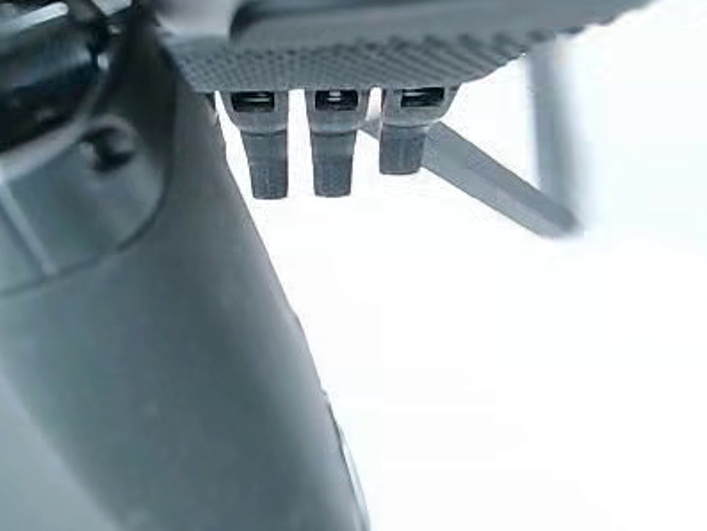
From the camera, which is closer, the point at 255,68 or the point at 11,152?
the point at 11,152

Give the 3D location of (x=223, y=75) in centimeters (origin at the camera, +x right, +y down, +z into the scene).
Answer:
(-2.1, -3.1, 8.2)

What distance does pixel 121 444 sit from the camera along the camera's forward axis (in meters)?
0.060

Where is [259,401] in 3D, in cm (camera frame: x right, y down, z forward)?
(-1.2, 1.7, 6.7)

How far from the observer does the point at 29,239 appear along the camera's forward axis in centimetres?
4.7

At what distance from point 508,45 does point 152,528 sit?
76 millimetres

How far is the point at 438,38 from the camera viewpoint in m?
0.065

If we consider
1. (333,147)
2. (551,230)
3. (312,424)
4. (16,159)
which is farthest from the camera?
(551,230)

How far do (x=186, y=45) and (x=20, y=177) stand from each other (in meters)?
0.030

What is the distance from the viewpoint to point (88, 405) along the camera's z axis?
56mm

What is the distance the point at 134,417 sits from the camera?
59 millimetres

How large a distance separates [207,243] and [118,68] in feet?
0.068

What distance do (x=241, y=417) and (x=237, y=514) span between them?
0.015 m

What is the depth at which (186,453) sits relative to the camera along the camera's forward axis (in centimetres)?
6.4

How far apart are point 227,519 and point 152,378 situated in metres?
0.025

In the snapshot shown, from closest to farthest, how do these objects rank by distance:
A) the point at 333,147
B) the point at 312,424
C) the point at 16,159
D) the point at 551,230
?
the point at 16,159
the point at 312,424
the point at 333,147
the point at 551,230

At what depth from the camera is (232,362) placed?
63mm

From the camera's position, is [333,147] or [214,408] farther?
[333,147]

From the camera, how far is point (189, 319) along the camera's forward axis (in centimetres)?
5.8

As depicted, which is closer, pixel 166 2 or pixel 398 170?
pixel 166 2

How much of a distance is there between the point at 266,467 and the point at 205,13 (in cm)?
5.6

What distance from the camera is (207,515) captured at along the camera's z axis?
0.068m

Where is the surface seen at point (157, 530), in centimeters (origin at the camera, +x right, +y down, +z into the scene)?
(-2.5, 3.4, 6.7)
